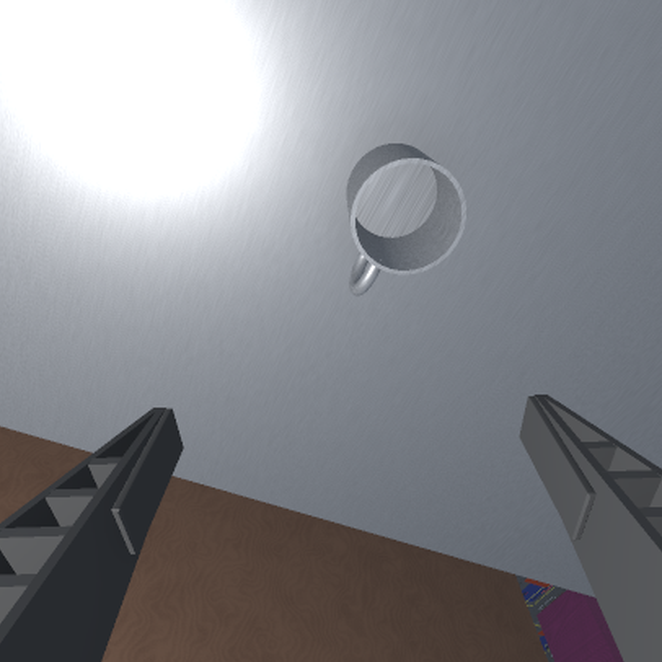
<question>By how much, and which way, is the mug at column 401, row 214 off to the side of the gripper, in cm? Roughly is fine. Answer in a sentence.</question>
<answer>The left-right offset of the mug at column 401, row 214 with respect to the end effector is 5 centimetres to the right.</answer>
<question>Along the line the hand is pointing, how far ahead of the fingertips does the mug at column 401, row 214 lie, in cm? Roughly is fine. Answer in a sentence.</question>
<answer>The mug at column 401, row 214 lies ahead of the gripper tips, along the gripper axis, by 27 centimetres.</answer>
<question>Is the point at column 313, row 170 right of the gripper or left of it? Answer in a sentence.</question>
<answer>From the hand's current position, the point at column 313, row 170 is to the left.</answer>
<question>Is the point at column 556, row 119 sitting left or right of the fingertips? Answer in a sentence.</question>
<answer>Measured against the claw, the point at column 556, row 119 lies right.</answer>
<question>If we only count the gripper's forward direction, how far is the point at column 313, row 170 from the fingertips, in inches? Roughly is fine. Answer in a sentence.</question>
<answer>Along the gripper's pointing direction, the point at column 313, row 170 lies ahead of the fingertips by 11 inches.</answer>
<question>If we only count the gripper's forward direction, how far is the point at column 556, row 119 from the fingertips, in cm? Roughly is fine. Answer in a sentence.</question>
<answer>The forward offset of the point at column 556, row 119 from the gripper's fingertips along the tool axis is 28 centimetres.</answer>
